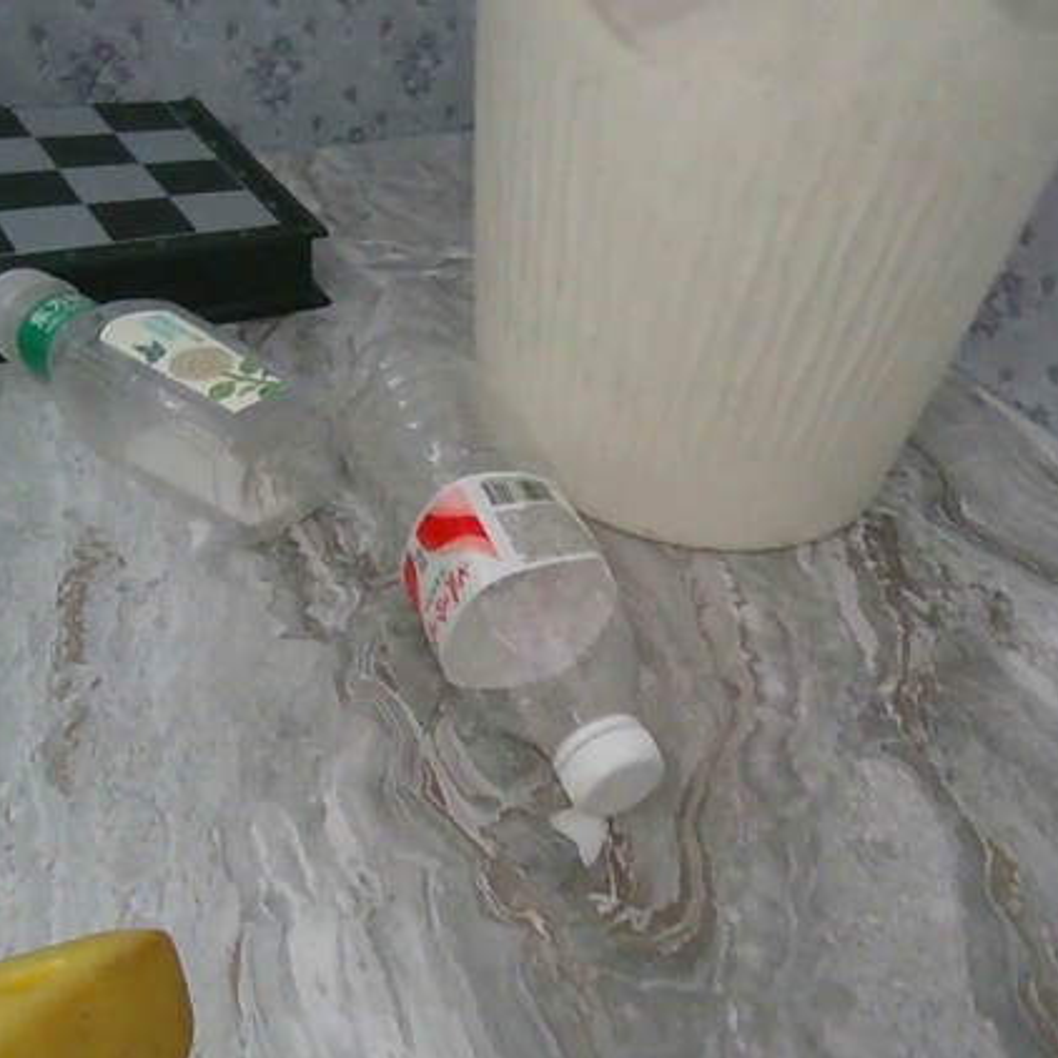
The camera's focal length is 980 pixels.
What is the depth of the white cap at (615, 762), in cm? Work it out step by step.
Physical span ≈ 3.2 cm
Edges: (564, 788), (656, 742)
Span in pixels = √((656 - 564)² + (788 - 742)²) = 103 px
Depth = focal length · physical span / span in pixels = 980 · 3.2 / 103 = 30.4 cm
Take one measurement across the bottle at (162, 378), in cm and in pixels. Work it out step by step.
Physical span ≈ 6.8 cm
Edges: (113, 462), (198, 320)
Span in pixels = √((198 - 113)² + (462 - 320)²) = 165 px
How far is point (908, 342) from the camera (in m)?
0.388
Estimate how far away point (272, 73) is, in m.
0.671
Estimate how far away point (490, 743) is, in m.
0.349
